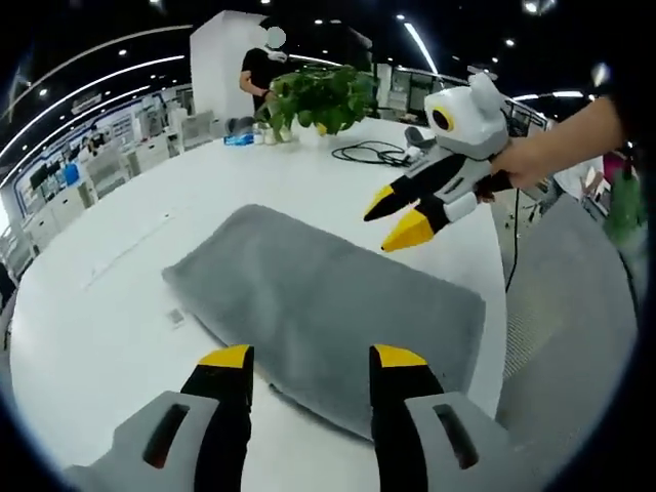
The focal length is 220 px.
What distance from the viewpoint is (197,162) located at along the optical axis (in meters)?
0.642

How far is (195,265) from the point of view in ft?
0.856

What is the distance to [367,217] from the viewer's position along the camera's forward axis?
23.8cm

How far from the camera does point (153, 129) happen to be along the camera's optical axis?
2086mm

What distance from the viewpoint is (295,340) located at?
19.0 cm

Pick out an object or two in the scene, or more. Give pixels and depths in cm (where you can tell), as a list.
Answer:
- big round white table [123,297]
- leafy green potted plant [320,97]: 52.9 cm
- grey terry towel [328,309]: 21.8 cm

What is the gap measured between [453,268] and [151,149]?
9.200ft

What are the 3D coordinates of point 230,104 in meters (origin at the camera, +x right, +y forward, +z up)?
(-1.281, 2.390, 2.066)

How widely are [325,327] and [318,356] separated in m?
0.031

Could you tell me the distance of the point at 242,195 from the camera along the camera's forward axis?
0.413 m

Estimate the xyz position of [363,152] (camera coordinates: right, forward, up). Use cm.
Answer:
(13.9, 64.3, 31.3)

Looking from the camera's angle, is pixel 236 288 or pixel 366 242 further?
pixel 366 242

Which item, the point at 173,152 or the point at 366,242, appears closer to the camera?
the point at 366,242

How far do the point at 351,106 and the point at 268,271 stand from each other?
21.72 inches

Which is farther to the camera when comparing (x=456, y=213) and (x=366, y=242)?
(x=366, y=242)

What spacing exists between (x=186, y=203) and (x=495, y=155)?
0.530 m

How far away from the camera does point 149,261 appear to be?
10.46 inches

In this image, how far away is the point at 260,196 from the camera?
404mm
